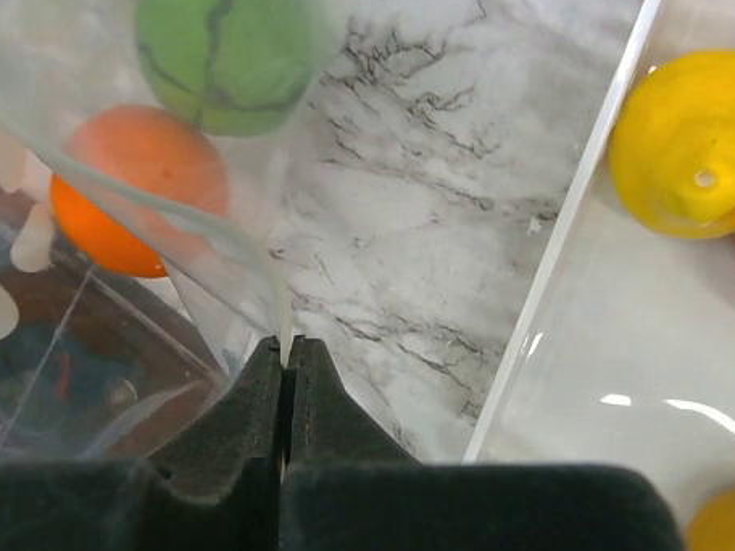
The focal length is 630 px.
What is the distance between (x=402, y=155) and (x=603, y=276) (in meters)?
0.121

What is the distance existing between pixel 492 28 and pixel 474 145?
0.191ft

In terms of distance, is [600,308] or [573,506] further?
[600,308]

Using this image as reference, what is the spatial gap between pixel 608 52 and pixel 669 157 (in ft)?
0.303

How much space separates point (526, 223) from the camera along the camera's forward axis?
333 mm

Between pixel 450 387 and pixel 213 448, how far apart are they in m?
0.296

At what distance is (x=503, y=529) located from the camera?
3.2 centimetres

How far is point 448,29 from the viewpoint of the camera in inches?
12.76

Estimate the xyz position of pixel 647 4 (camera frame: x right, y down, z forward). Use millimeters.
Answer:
(97, -94, 223)

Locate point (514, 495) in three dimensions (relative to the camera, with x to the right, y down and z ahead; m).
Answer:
(0.008, 0.011, 0.033)

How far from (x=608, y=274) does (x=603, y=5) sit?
12.9cm

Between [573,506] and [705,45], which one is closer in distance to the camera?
[573,506]

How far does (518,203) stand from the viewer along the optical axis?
1.090ft

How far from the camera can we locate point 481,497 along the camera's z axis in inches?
1.30

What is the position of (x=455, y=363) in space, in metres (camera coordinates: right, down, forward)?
(0.049, 0.050, 0.363)

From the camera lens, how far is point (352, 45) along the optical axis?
342mm

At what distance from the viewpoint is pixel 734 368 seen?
1.028 ft

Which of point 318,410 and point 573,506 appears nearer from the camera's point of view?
point 573,506

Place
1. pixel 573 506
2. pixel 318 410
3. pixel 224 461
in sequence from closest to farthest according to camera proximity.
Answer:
pixel 573 506 < pixel 224 461 < pixel 318 410

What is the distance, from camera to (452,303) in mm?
356

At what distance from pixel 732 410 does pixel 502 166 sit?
16.3 cm

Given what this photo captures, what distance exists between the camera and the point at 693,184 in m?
0.222

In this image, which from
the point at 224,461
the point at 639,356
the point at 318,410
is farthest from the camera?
the point at 639,356
